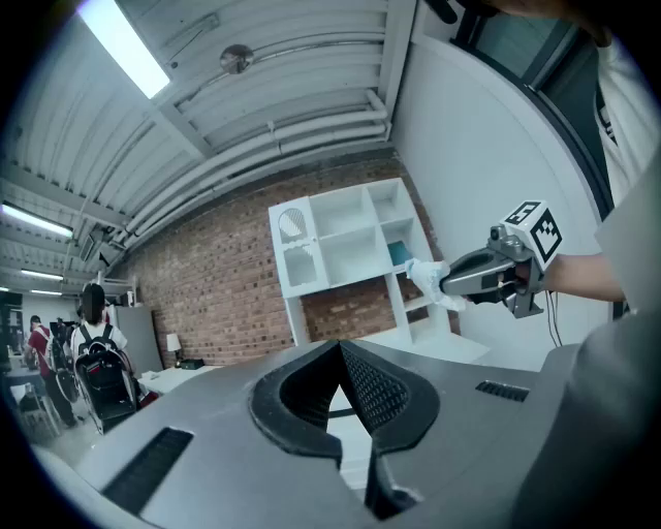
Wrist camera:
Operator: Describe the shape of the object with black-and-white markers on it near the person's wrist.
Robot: It is shaped like a cube.
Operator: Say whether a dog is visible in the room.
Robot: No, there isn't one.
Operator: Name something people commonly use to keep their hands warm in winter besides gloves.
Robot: Mittens.
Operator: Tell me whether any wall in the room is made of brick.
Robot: Yes, one is.
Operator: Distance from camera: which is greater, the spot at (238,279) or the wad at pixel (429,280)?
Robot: the spot at (238,279)
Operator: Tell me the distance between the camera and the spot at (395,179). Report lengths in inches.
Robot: about 41.9 inches
